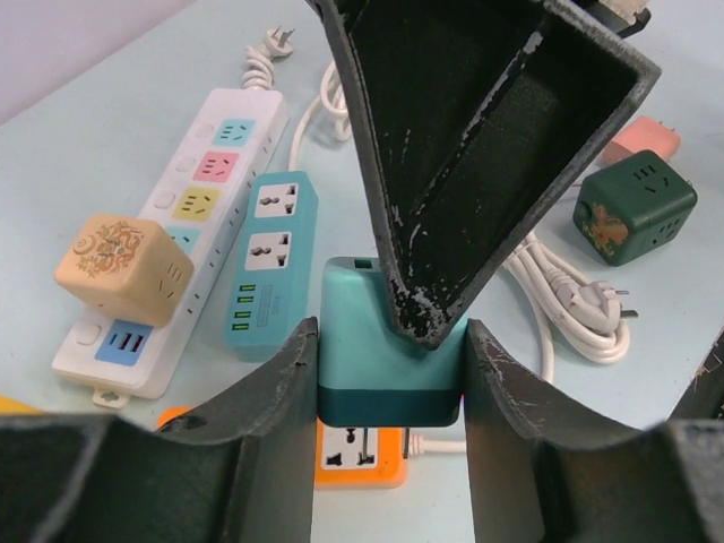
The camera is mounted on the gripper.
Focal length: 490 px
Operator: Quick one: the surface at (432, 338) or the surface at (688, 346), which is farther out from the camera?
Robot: surface at (688, 346)
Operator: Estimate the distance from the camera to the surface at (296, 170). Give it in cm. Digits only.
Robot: 46.2
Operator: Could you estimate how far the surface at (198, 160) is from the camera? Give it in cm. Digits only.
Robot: 44.9
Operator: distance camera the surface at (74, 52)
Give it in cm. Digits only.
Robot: 60.1
